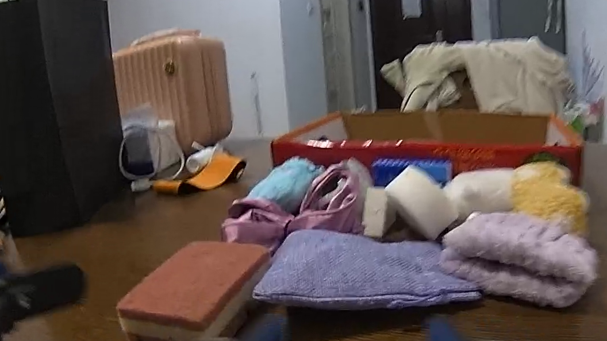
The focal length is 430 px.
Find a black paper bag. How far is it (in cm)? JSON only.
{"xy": [51, 107], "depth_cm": 40.7}
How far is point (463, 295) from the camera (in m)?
0.263
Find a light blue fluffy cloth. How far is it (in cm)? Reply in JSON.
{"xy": [287, 185], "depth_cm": 38.8}
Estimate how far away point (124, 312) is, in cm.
23.1
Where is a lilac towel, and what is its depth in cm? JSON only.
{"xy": [319, 268], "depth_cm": 25.6}
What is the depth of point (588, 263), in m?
0.244
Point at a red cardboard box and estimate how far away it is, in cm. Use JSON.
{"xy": [396, 130], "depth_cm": 64.0}
